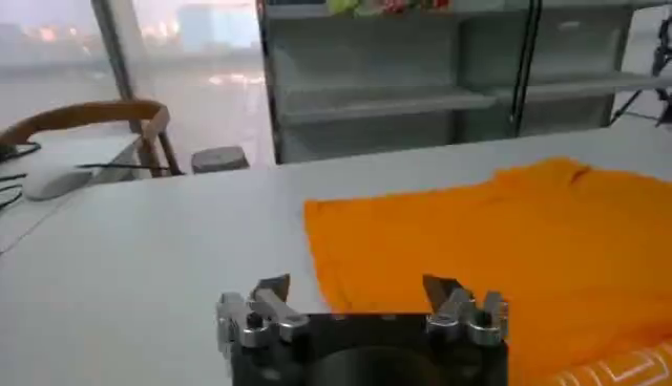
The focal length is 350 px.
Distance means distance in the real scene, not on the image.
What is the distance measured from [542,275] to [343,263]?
0.659 feet

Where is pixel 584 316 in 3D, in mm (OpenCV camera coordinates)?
(213, 103, 296)

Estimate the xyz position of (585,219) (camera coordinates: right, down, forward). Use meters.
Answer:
(0.315, 0.029, 0.436)

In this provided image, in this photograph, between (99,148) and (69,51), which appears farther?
(69,51)

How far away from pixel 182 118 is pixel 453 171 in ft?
5.280

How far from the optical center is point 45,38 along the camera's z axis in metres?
1.562

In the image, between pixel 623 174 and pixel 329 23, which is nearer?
pixel 623 174

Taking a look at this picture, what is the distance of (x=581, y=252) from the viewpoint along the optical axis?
0.377m

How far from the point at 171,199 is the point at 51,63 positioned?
5.367ft

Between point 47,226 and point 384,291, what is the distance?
19.15 inches

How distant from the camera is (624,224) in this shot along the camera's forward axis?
41.9 cm

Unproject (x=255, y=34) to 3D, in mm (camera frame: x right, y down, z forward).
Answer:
(-395, -791, 1669)

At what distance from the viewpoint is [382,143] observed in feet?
5.838

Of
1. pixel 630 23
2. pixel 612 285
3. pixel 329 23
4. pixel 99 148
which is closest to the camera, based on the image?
pixel 612 285

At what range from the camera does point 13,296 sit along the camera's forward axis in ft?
1.176

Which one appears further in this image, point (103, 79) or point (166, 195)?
point (103, 79)

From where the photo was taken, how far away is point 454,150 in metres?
0.688

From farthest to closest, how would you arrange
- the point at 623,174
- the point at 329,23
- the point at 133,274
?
the point at 329,23 → the point at 623,174 → the point at 133,274

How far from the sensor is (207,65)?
5.608 feet

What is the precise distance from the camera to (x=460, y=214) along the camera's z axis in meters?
0.461

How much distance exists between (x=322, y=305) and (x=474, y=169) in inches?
15.83

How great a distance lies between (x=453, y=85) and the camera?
67.66 inches

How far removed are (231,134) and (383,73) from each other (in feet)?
2.807
